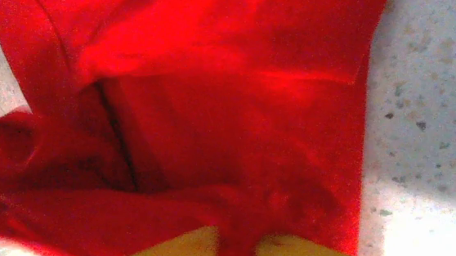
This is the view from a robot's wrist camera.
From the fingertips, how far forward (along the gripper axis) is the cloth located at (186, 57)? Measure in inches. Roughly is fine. Counting only the direction the gripper points, the cloth located at (186, 57) is ahead of the jaw tips by 2 inches.
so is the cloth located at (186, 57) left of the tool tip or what Yes
